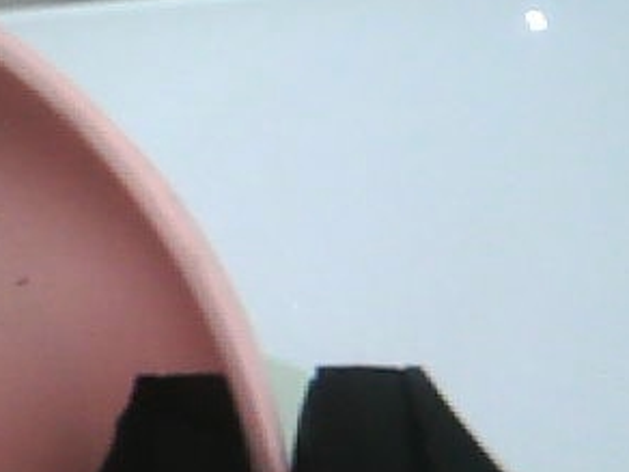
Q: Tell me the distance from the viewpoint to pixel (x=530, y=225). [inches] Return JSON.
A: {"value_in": 18.9}
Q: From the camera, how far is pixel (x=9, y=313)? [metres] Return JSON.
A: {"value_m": 0.153}
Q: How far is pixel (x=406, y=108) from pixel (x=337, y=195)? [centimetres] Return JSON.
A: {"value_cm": 6.6}
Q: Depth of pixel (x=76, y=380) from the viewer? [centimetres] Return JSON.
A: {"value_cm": 15.1}
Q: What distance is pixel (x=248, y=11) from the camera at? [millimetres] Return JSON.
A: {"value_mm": 617}
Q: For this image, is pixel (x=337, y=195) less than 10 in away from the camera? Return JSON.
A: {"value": false}
